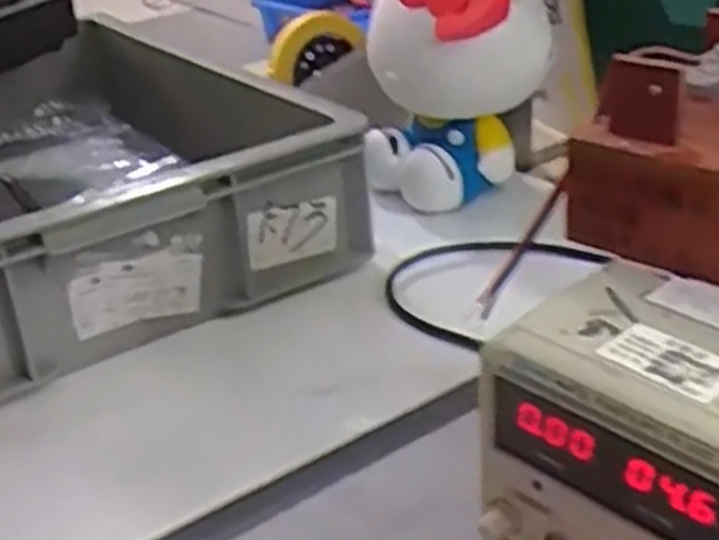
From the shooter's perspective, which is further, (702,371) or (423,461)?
(423,461)

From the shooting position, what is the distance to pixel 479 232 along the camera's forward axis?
90.0 cm

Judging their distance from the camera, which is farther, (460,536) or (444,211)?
(444,211)

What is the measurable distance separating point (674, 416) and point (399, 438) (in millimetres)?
259

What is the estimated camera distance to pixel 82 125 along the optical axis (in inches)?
46.03

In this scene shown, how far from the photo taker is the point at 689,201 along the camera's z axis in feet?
1.44

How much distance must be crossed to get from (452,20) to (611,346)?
1.561ft

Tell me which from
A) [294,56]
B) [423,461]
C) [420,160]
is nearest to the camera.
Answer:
[423,461]

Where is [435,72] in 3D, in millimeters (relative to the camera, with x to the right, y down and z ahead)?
(65, -168, 844)

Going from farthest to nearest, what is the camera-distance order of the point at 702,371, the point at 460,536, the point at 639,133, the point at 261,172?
the point at 261,172, the point at 460,536, the point at 639,133, the point at 702,371

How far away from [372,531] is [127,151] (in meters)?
0.66

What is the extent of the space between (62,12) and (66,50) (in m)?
0.05

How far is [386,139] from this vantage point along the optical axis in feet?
3.03

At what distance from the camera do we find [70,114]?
3.974 ft

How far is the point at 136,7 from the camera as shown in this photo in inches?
74.37

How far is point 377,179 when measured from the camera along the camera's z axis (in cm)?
91.1

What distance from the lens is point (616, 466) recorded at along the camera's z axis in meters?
0.39

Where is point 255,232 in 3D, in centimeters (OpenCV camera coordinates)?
(-7.7, -2.8, 74.1)

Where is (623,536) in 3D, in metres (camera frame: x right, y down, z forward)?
(0.105, 0.106, 0.400)

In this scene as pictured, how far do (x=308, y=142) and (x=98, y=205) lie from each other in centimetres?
16.4

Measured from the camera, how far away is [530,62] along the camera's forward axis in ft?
2.79

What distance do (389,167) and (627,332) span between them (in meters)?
0.51

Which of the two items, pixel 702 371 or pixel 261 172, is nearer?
pixel 702 371
